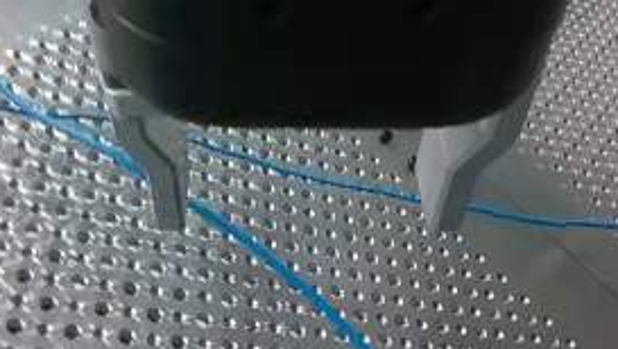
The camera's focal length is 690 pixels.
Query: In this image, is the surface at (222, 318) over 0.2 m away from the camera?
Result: yes
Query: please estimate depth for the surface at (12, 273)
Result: 0.356 m
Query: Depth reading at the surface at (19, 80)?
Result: 0.427 m
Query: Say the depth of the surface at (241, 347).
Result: 0.383 m
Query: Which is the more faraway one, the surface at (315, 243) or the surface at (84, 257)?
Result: the surface at (315, 243)
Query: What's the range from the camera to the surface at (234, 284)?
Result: 0.403 m
